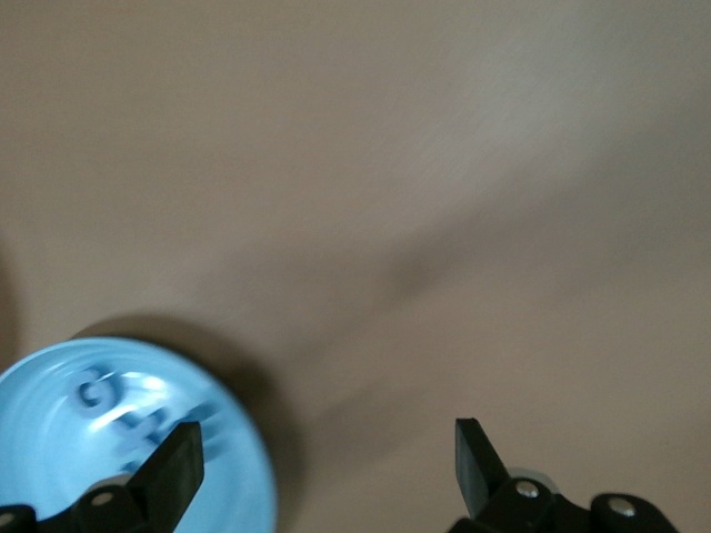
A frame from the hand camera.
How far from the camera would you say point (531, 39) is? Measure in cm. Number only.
22.6
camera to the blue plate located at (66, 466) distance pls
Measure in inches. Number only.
10.5
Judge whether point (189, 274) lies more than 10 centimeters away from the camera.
Yes.
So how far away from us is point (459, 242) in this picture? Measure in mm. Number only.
242
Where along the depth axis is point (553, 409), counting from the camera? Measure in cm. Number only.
25.1
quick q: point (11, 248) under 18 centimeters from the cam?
No.
